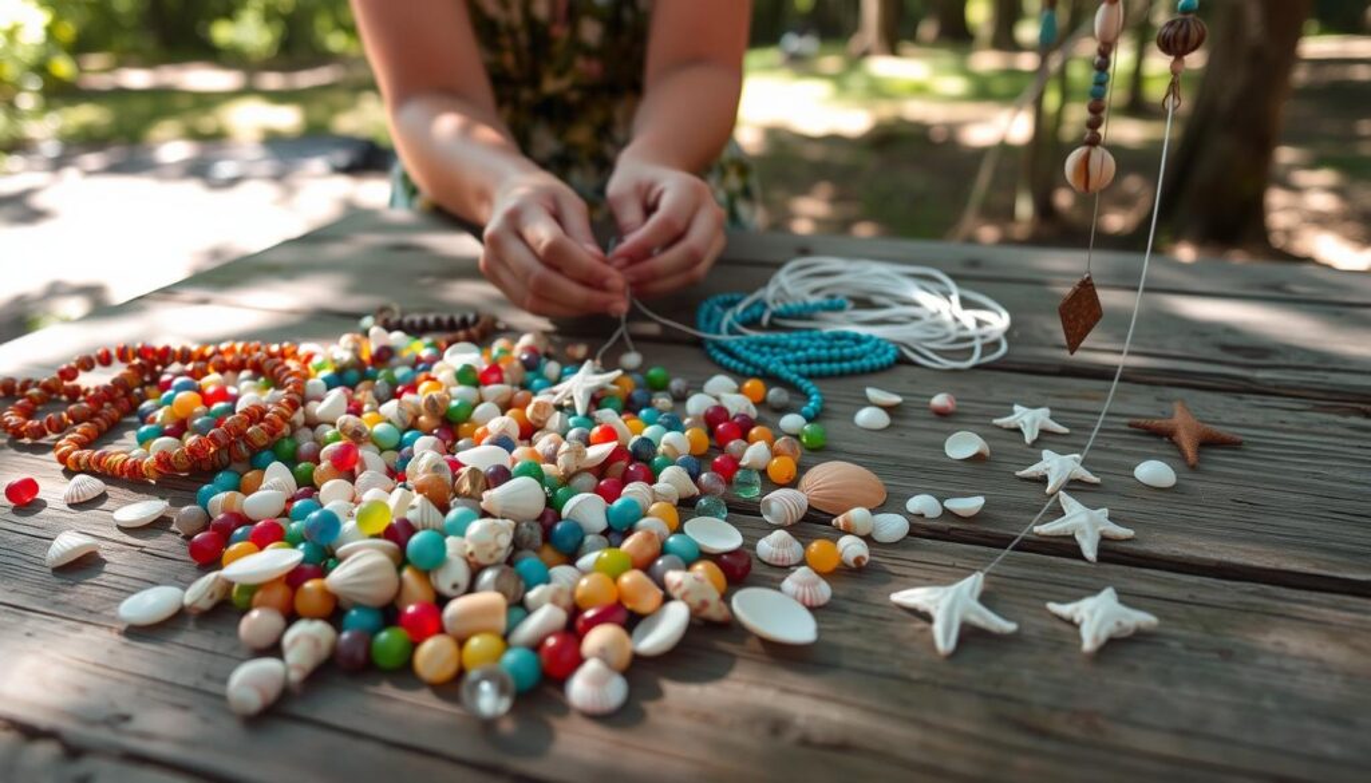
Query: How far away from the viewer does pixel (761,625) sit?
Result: About 45.3 centimetres.
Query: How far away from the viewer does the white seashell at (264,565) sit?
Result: About 47.2 centimetres.
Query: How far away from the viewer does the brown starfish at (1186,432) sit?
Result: About 58.4 centimetres.
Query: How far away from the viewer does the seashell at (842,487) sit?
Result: About 53.9 centimetres.
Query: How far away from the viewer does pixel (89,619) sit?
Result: About 47.3 centimetres.
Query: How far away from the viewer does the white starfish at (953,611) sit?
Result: About 45.6 centimetres.
